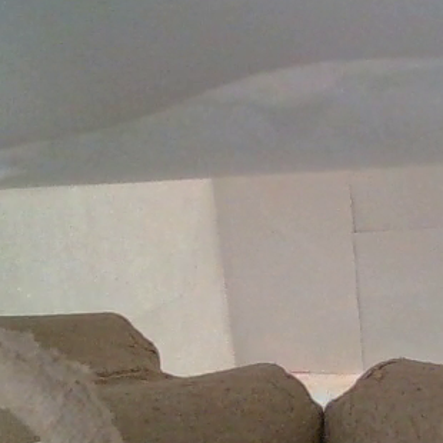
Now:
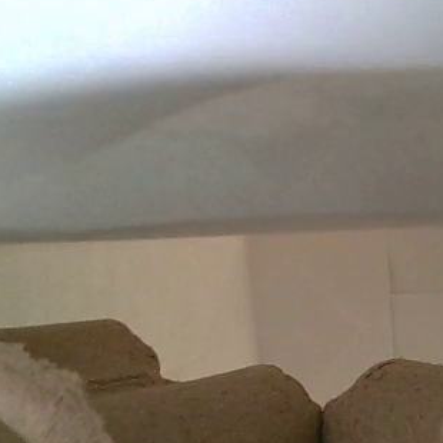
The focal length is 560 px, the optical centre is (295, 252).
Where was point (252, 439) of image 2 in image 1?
on the gripper
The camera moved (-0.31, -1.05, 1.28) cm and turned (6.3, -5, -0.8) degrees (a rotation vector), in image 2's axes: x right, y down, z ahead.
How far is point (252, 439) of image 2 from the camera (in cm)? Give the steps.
Match in image 1: it moves with the camera, so can't triangulate
Depth by eye ≈ 7.9 cm
